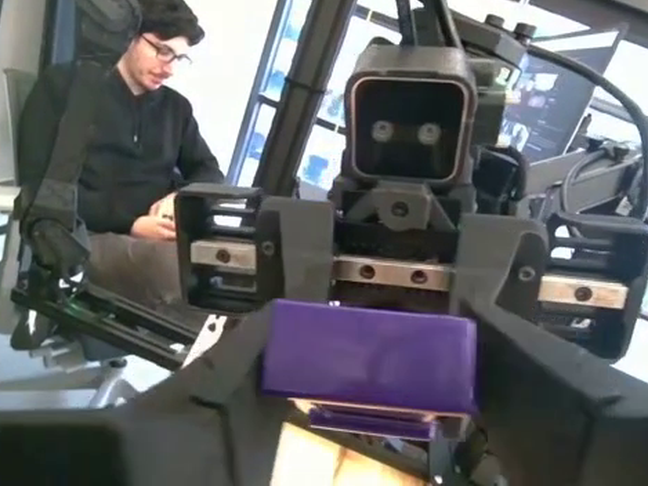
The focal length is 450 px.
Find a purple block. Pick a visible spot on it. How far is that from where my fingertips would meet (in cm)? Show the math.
Where the fingertips would meet: pixel (386, 311), depth ≈ 10.9 cm
Purple block: pixel (350, 356), depth ≈ 7.6 cm
Ahead = object depth − fingertip depth = 7.6 − 10.9 = -3.3 cm
Right of the fingertips ≈ -0.9 cm
Down from the fingertips ≈ 0.2 cm
Total distance = √(ahead² + right² + down²) = √((-3.3)² + (-0.9)² + 0.2²) = 3.4 cm
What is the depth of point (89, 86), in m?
0.484
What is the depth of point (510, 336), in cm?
8.2
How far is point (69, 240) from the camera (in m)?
0.533
